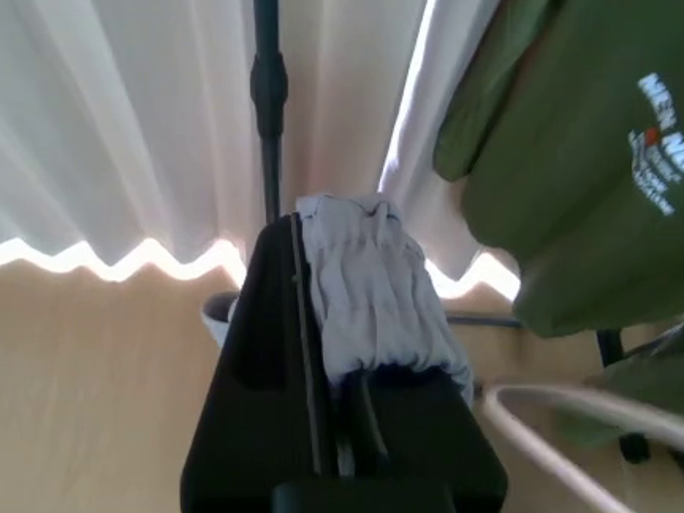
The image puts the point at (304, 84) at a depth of seventy-four centimetres.
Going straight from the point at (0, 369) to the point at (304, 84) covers ninety-nine centimetres.
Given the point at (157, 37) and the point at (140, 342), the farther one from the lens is the point at (140, 342).
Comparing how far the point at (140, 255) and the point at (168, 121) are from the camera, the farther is the point at (140, 255).
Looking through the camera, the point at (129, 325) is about one hundred nineteen centimetres away.
